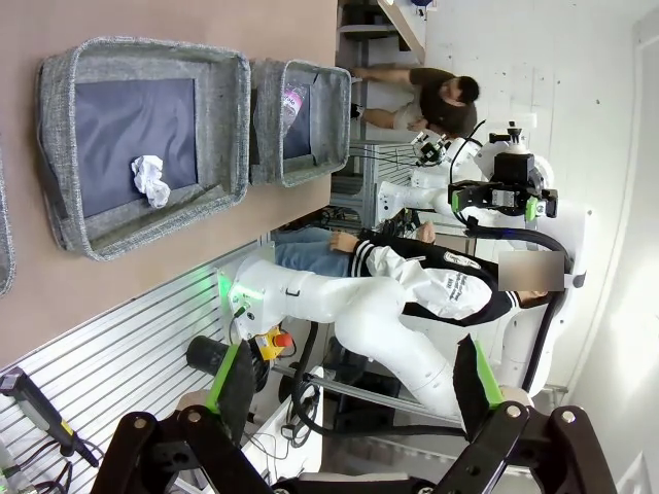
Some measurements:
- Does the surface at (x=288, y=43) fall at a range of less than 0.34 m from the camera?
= Nope.
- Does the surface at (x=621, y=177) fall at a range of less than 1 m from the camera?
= Nope.
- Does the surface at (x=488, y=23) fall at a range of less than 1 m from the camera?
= Nope.
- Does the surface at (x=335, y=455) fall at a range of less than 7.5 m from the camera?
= Yep.
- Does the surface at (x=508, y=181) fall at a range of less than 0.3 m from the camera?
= Nope.
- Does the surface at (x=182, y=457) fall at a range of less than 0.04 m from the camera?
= Nope.
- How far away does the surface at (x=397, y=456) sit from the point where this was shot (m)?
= 3.05
